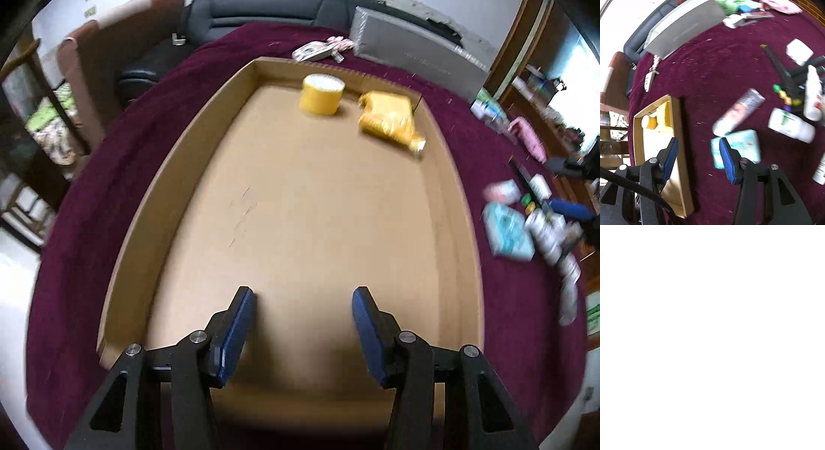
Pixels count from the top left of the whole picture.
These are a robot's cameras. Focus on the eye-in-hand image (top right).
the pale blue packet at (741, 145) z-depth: 15.8 centimetres
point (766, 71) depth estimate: 17.7 centimetres
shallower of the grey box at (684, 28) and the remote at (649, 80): the grey box
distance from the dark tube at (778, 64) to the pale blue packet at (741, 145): 16.2 centimetres
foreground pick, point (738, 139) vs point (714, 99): point (738, 139)
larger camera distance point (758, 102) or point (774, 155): point (758, 102)
